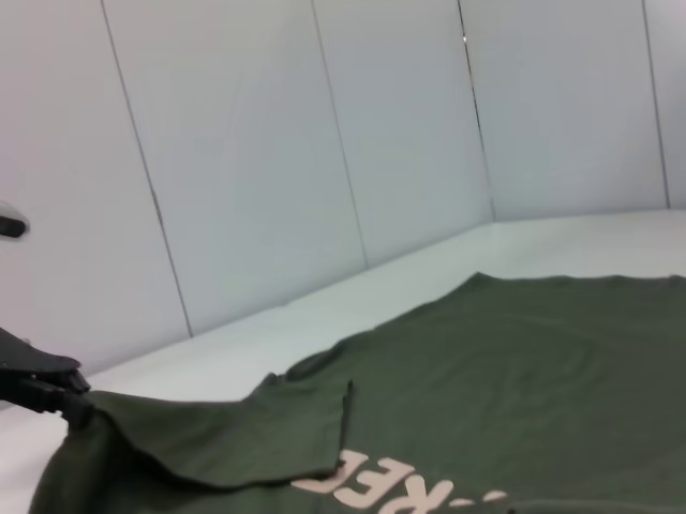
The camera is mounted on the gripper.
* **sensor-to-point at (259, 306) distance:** 109 cm
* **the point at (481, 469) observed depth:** 43 cm
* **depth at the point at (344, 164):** 118 cm
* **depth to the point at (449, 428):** 50 cm
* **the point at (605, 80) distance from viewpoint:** 117 cm
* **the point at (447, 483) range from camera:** 43 cm
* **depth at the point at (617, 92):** 116 cm
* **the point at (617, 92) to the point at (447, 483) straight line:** 95 cm
